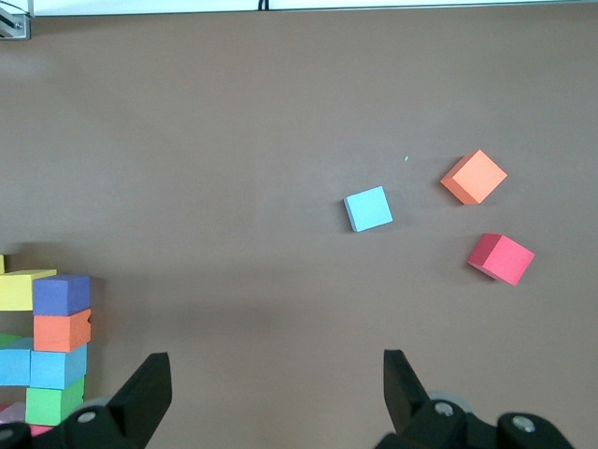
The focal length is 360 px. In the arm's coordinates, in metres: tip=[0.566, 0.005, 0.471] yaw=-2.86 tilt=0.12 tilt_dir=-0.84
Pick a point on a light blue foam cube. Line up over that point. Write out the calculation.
Light blue foam cube: pixel (368, 210)
Going straight down, the gripper lands at: (307, 258)
Gap right in the picture ≈ 0.099 m
Gap up in the picture ≈ 0.081 m
Picture right, in the arm's axes = (cos(yaw), sin(yaw)) = (cos(-2.86), sin(-2.86)) = (-0.961, -0.278)
Picture up, in the arm's axes = (-sin(yaw), cos(yaw)) = (0.278, -0.961)
Move = gap right × picture right + gap up × picture up = 0.099 × (-0.961, -0.278) + 0.081 × (0.278, -0.961) = (-0.073, -0.105) m
Goal = tip + move = (0.566, 0.005) + (-0.073, -0.105) = (0.493, -0.100) m
Distance to move = √((-0.073)² + (-0.105)²) = 0.128 m
Lined up before moving (within 0.02 m)? 0.128 ≥ 0.02, so no
